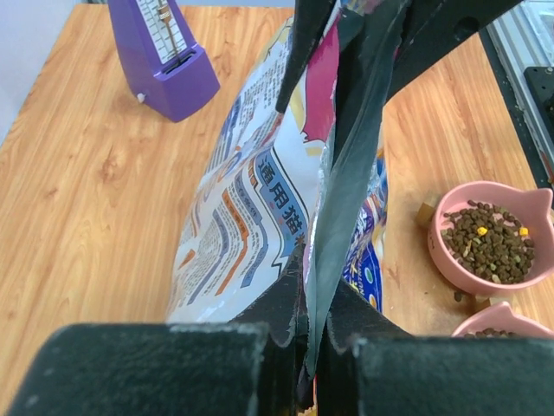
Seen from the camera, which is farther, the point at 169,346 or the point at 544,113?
the point at 544,113

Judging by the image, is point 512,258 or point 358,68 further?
point 512,258

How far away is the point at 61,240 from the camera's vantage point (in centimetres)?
45.4

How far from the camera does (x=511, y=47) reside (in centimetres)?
59.5

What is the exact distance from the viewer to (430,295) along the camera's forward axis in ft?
1.28

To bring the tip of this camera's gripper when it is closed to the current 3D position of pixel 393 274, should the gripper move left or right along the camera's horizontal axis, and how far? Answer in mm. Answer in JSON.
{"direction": "right", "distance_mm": 116}

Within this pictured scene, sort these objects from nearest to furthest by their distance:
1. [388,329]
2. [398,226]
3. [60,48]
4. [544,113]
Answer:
[388,329] → [398,226] → [544,113] → [60,48]

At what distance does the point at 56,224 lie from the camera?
1.528ft

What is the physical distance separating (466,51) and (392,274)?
428mm

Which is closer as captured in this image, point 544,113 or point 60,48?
point 544,113

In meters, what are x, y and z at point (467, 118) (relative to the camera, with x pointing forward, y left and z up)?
(0.518, -0.278, 0.131)

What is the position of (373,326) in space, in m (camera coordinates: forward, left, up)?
(0.075, -0.020, -0.024)

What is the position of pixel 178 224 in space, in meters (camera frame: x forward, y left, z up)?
(0.454, 0.114, -0.020)

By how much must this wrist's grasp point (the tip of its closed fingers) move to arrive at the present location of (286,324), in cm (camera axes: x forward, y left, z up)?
(-7.2, 1.3, -0.5)

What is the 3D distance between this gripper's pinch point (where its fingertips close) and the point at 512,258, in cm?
32.2

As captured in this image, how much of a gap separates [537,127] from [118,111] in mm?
604

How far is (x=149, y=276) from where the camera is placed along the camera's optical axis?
42.4 centimetres

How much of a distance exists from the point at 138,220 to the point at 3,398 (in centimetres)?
20.6

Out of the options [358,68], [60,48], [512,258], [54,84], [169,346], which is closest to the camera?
[169,346]

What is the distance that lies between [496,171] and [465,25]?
1.346 feet

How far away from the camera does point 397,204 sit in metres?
0.45

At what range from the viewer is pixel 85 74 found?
1.972 feet

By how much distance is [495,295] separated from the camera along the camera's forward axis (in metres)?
0.35

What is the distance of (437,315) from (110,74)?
22.57 inches

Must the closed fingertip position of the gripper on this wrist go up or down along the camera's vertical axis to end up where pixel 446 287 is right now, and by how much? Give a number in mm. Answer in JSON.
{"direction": "down", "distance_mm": 69}

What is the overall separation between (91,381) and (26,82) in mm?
679

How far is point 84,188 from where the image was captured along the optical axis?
19.32 inches
